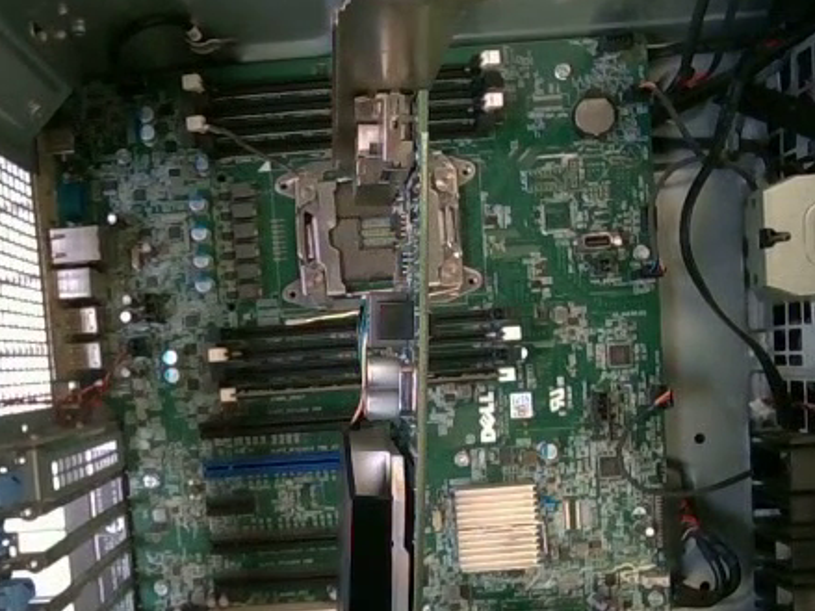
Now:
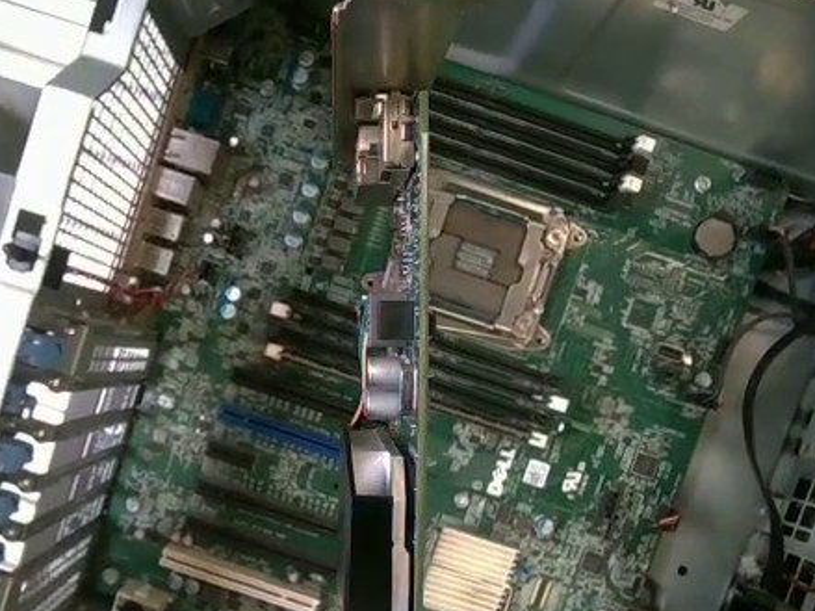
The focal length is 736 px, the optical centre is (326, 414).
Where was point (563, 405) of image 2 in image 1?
[517, 332]
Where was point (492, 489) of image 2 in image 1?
[486, 436]
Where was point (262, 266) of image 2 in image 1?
[187, 321]
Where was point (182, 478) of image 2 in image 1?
[196, 545]
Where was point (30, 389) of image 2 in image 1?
[7, 527]
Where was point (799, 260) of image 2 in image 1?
[681, 104]
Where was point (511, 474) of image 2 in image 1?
[498, 416]
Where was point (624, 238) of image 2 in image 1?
[511, 153]
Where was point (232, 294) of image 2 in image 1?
[169, 358]
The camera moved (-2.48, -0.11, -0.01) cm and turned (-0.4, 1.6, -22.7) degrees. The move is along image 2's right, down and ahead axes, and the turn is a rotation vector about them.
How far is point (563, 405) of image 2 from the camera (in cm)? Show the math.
Match in image 1: (517, 332)
Lens distortion: small
Corrected for the turn = (517, 332) rotated by (0.4, -1.6, 22.7) degrees = (513, 403)
Shift in x = 513 - 563 = -50 px
Pixels from centre = 513 - 326 = 187 px
Depth = (focal length * move right - pixels from centre * move ahead) / shift = (736 * (-2.48) - 187 * (-0.01)) / (-50) = (-1825.28 - (-1.87)) / (-50) = -1823.41 / (-50) = 36.5 cm
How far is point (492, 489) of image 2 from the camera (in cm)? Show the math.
Match in image 1: (486, 436)
Lens distortion: small
Corrected for the turn = (486, 436) rotated by (0.4, -1.6, 22.7) degrees = (445, 487)
Shift in x = 445 - 492 = -47 px
Pixels from centre = 445 - 326 = 119 px
Depth = (focal length * move right - pixels from centre * move ahead) / shift = (736 * (-2.48) - 119 * (-0.01)) / (-47) = (-1825.28 - (-1.19)) / (-47) = -1824.09 / (-47) = 38.8 cm
